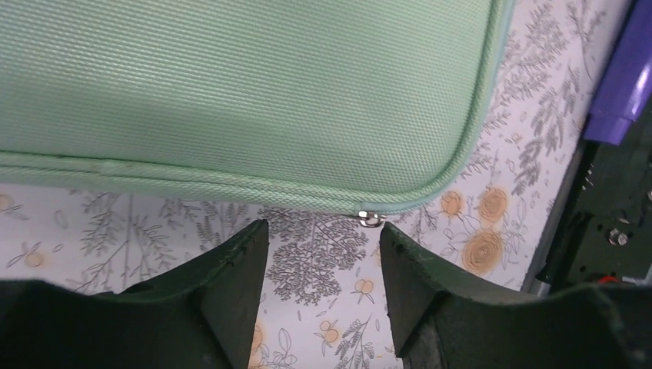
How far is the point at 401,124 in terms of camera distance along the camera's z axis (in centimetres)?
13.0

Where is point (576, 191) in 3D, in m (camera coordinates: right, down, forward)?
(0.219, 0.003, 0.288)

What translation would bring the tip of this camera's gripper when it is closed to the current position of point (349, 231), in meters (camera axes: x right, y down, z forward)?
(0.018, 0.013, 0.094)

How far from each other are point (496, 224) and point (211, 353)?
25.9cm

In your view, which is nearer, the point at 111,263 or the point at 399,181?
the point at 399,181

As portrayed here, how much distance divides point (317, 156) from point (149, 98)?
6.1 centimetres

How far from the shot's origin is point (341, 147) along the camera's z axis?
0.128 meters

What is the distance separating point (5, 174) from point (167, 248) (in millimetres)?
118

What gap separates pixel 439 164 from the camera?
140 millimetres

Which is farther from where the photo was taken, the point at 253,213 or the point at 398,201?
the point at 253,213

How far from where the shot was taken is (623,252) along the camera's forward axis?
12.17 inches

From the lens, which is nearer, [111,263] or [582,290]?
[582,290]

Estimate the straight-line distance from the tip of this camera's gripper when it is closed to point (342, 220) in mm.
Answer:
92

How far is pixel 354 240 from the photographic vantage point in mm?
245

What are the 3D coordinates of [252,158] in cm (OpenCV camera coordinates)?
(-2.8, -1.1, 12.4)

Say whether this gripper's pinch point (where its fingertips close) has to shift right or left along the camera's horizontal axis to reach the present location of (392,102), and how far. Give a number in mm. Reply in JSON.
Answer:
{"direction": "right", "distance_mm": 27}

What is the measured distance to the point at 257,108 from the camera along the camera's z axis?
0.384ft

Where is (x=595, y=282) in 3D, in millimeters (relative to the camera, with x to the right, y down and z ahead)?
(252, 89, 307)

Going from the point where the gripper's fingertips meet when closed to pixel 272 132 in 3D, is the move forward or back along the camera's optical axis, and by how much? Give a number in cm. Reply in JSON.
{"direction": "back", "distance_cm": 2.8}

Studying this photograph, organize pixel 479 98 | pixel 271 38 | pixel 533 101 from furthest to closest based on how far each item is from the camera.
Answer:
pixel 533 101 > pixel 479 98 > pixel 271 38

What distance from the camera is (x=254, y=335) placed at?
0.796ft

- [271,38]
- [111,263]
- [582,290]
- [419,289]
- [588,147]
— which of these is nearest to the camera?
[582,290]

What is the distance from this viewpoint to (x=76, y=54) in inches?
3.94

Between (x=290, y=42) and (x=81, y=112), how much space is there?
0.235 ft

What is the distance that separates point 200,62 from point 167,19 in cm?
1.6

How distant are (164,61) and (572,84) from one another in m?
0.297

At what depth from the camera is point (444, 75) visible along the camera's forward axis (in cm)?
13.1
